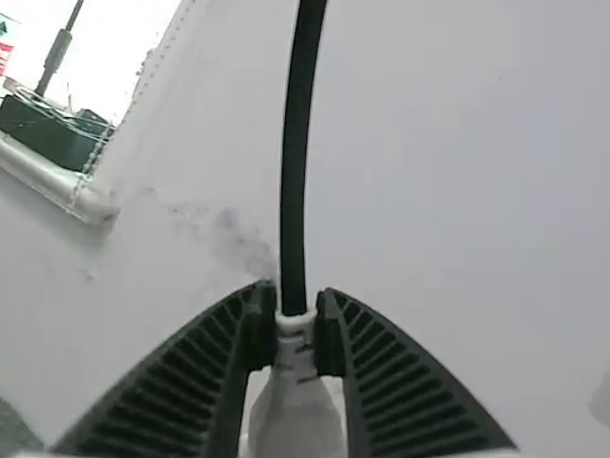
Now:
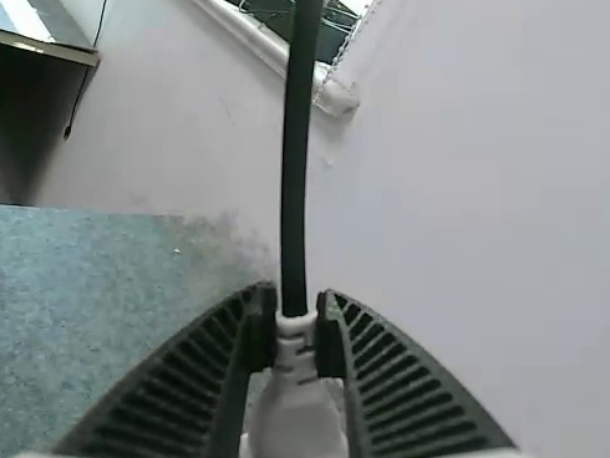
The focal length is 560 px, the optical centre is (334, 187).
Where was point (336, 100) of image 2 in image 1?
[93, 208]
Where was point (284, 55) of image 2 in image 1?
[34, 166]
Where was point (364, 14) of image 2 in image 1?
[115, 123]
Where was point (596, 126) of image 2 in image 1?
[332, 211]
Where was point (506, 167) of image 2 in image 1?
[263, 256]
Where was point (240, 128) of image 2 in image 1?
out of view
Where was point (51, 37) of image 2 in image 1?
out of view
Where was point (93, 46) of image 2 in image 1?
out of view
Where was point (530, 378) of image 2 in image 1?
hidden
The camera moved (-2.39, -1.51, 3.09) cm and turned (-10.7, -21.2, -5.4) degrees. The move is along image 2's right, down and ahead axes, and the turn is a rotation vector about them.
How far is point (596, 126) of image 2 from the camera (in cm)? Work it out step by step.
In image 1: (332, 211)
Lens distortion: small
With the camera's turn undone = (332, 211) rotated by (10.7, 21.2, 5.4) degrees = (553, 113)
Parallax in x = 553 - 596 = -43 px
Pixels from centre = 553 - 334 = 219 px
Depth = (focal length × move right - pixels from centre × move ahead) / parallax = (560 × (-2.39) - 219 × 3.09) / (-43) = (-1338.4 - 676.71) / (-43) = -2015.11 / (-43) = 46.9 cm
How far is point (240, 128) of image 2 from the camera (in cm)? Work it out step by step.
In image 1: out of view, so can't triangulate
Depth ≈ 83.5 cm
